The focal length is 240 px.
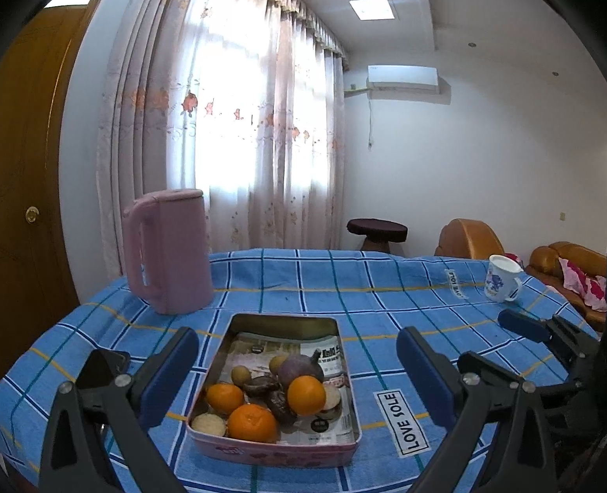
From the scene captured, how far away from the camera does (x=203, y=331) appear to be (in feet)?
1.09

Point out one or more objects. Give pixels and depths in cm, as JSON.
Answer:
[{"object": "rectangular pink metal tin", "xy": [272, 448], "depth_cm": 13.4}, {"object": "purple bulb-shaped fruit", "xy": [299, 366], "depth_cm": 22.5}]

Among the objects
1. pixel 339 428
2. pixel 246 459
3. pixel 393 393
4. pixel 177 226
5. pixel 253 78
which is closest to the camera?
pixel 246 459

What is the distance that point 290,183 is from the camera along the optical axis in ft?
5.70

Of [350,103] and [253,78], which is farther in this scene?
[350,103]

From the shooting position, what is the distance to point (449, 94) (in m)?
1.87

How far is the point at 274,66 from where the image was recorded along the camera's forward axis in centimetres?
123.4

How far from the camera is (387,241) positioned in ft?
7.05

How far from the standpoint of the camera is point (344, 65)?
88.06 inches

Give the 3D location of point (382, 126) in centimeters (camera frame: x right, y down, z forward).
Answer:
(88.6, -136.0, 234.8)

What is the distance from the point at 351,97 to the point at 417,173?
1165mm

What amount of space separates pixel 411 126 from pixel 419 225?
3.611 feet

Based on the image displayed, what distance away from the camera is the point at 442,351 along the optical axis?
302 millimetres

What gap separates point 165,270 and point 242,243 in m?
1.07

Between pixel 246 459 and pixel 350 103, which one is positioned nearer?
pixel 246 459

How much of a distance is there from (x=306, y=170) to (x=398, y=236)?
1027 mm

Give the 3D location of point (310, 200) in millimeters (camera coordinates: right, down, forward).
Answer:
(66, -428, 2203)

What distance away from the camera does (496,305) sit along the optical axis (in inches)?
16.89
